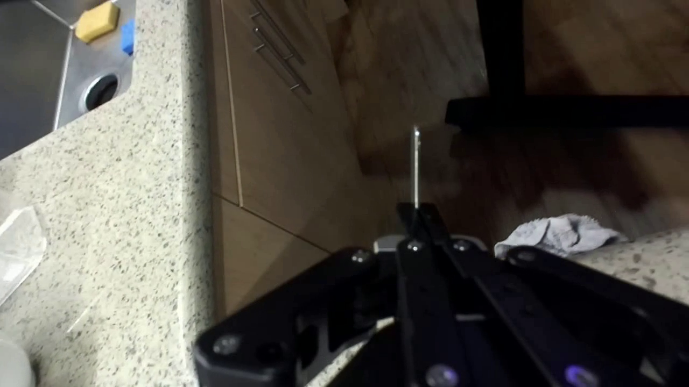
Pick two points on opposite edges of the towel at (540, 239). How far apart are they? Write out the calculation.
Physical size ~ 10.0 cm
Edge pixels: (494, 248), (608, 228)
Size in pixels = sqrt((608 - 494)**2 + (248 - 228)**2) = 116 px
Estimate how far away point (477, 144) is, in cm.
119.9
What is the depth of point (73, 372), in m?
0.348
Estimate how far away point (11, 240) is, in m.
0.454
